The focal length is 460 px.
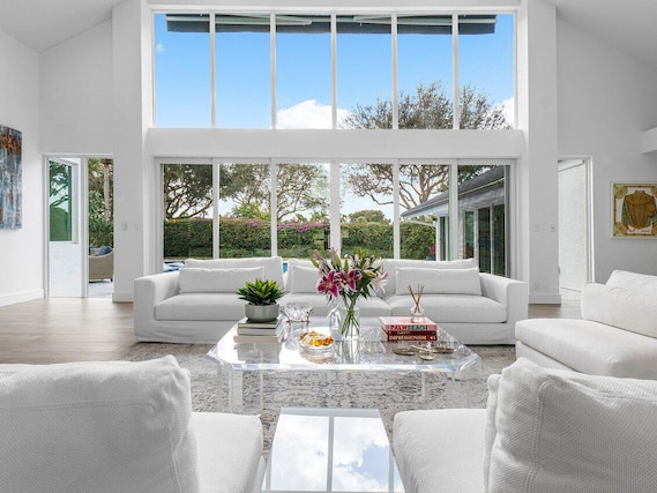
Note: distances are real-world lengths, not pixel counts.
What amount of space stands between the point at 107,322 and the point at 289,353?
353 cm

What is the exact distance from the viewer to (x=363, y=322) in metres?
3.29

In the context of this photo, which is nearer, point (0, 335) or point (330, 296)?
point (330, 296)

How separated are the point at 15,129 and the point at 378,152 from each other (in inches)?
204

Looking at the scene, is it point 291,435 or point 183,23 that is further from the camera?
point 183,23

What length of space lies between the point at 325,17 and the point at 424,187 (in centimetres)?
305

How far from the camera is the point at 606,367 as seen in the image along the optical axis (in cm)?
221

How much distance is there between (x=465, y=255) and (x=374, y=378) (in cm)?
451

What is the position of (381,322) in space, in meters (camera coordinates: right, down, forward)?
(0.34, 0.48, 2.95)

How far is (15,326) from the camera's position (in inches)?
195

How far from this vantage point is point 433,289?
13.9 feet

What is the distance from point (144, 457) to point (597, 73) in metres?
8.18

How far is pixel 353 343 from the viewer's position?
8.85ft

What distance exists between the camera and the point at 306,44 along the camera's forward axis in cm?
722

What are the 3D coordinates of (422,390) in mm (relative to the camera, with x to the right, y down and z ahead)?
(563, 868, 2785)

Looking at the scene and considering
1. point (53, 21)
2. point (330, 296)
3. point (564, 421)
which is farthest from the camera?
point (53, 21)

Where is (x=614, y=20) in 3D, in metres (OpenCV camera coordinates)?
(3.96, -3.13, 6.37)

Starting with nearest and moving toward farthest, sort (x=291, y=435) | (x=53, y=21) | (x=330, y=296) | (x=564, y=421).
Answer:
(x=564, y=421)
(x=291, y=435)
(x=330, y=296)
(x=53, y=21)

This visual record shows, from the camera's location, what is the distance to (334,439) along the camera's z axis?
174 cm

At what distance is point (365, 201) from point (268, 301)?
4461mm

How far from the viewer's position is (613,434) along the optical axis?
61cm

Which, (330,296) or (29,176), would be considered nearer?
(330,296)

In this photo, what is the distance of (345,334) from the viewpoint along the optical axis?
2.86 m
